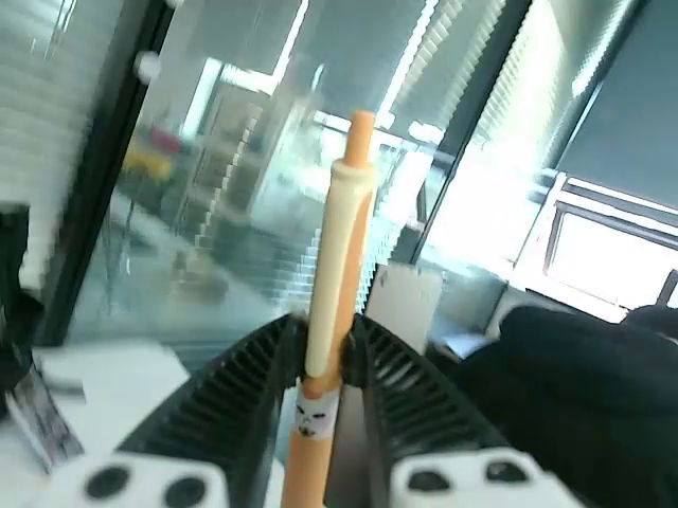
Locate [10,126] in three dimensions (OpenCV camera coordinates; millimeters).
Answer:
(-424, -160, 595)

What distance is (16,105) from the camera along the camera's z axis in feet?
1.943

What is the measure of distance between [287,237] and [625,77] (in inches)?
67.95

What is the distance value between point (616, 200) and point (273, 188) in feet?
5.468

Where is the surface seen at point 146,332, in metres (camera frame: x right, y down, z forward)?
(-0.357, 0.138, 0.844)

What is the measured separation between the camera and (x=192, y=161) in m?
0.791

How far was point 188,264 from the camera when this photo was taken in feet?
2.813

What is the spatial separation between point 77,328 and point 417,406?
79.0cm

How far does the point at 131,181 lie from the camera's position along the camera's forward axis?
72.8 cm

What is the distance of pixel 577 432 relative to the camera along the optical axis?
700 millimetres

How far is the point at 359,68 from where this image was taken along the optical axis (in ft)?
3.307

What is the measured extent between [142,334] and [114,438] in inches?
9.41

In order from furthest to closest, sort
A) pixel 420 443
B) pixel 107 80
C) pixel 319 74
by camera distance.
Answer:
pixel 319 74 > pixel 107 80 > pixel 420 443

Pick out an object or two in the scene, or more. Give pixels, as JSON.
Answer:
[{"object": "pen", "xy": [337, 234]}]

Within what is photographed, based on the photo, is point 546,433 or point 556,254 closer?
point 546,433

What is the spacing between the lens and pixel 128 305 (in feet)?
2.623

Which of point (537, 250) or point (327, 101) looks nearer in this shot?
point (327, 101)

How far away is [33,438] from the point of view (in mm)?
515
